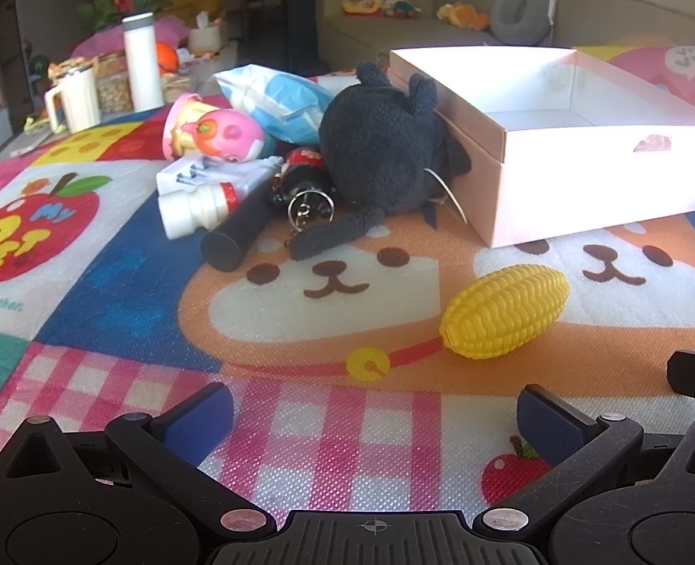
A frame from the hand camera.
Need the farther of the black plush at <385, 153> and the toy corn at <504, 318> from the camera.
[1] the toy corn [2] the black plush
[2] the black plush
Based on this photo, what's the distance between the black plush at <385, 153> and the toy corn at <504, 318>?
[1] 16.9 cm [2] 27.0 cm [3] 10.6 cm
[3] 10.6 cm
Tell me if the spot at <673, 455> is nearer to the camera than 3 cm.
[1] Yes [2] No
[2] No
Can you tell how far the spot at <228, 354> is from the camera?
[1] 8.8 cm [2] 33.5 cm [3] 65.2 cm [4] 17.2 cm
[4] 17.2 cm
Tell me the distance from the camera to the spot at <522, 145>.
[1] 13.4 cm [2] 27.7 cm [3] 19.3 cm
[3] 19.3 cm
